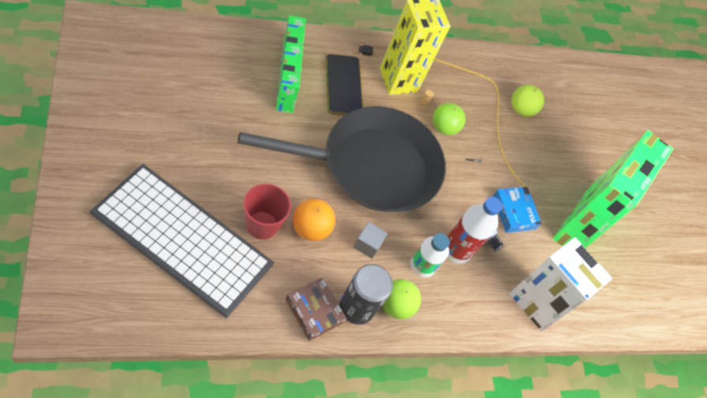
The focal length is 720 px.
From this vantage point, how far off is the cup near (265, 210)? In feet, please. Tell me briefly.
Approximately 4.3 ft.
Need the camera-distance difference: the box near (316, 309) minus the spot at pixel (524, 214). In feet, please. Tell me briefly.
Estimated -0.6 ft.
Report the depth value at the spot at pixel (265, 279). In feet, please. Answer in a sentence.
Its depth is about 4.1 ft.
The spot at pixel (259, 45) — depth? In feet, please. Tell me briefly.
Depth: 4.9 ft.
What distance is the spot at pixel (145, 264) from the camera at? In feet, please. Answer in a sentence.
Its depth is about 4.0 ft.
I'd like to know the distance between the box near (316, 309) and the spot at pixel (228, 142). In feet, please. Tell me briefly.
approx 1.2 ft
